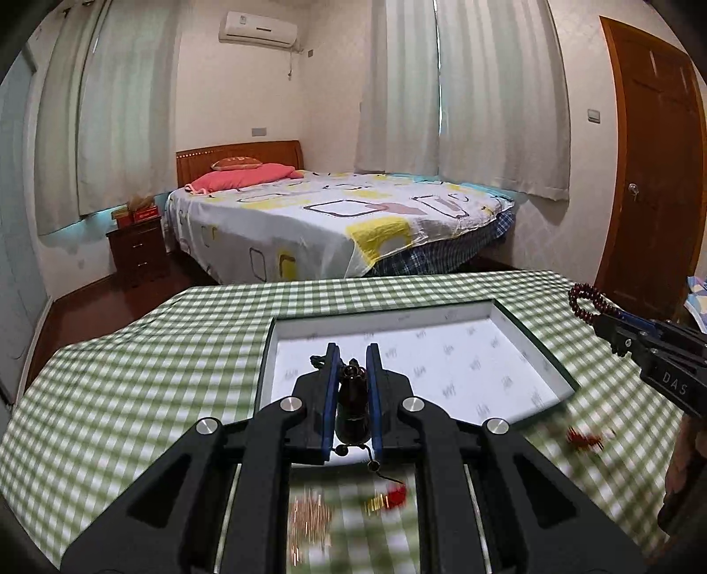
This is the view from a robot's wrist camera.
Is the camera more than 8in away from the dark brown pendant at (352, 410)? nope
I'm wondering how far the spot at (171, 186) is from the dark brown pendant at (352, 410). 95.1in
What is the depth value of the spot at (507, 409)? 9.3in
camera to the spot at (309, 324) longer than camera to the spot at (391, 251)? nope
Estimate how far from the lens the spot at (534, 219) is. 56.9in
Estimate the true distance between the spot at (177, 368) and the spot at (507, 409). 15.8in
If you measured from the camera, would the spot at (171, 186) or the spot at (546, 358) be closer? the spot at (546, 358)
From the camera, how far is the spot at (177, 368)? 11.6in
